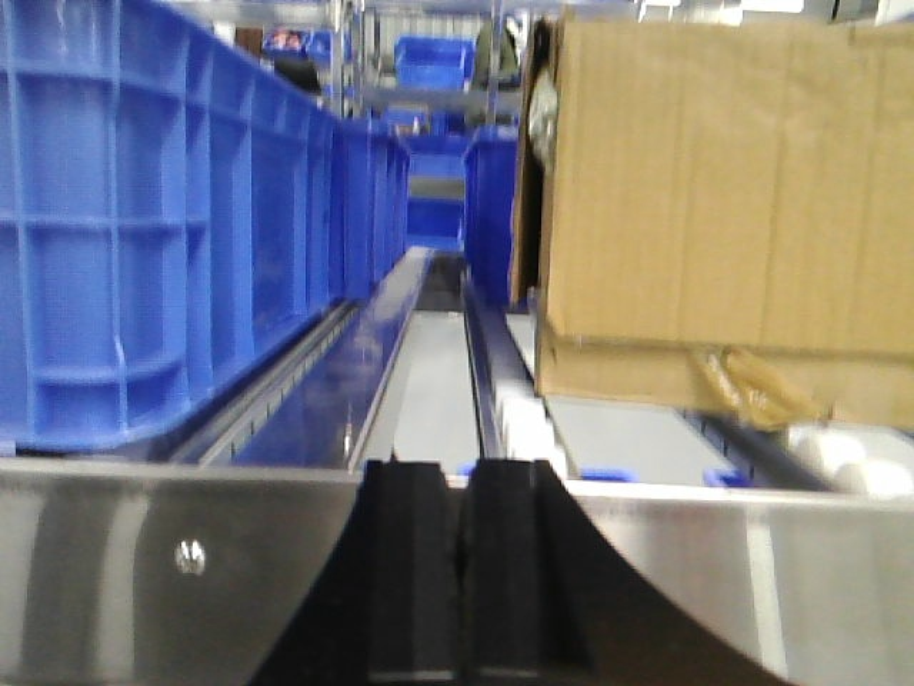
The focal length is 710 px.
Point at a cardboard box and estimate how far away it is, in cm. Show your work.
Pixel: (714, 200)
Endpoints: (723, 412), (735, 27)
Size in the image = sqrt((735 - 723)^2 + (412 - 27)^2) = 385 px
True size: about 19.2 cm
Depth = focal length * true size / size in the image = 710 * 19.2 / 385 = 35.4 cm
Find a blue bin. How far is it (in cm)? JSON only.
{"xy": [130, 229], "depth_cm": 27.2}
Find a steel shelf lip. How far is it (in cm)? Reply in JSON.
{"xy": [170, 558], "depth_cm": 19.1}
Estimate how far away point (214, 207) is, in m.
0.344
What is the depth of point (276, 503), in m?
0.196
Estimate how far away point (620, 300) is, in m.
0.371
